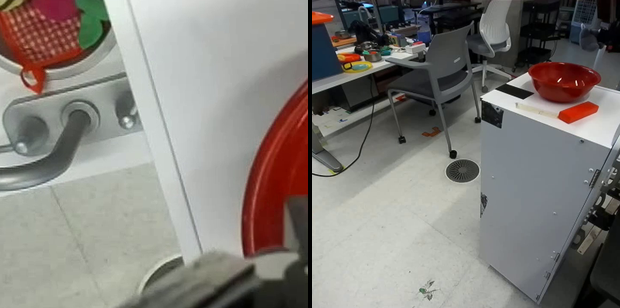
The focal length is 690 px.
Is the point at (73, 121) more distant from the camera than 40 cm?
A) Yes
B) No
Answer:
A)
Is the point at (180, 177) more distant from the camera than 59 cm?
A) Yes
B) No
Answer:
B)
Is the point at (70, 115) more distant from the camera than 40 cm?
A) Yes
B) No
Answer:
A)
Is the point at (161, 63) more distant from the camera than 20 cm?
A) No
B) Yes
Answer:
B)
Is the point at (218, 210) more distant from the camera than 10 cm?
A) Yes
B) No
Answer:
A)
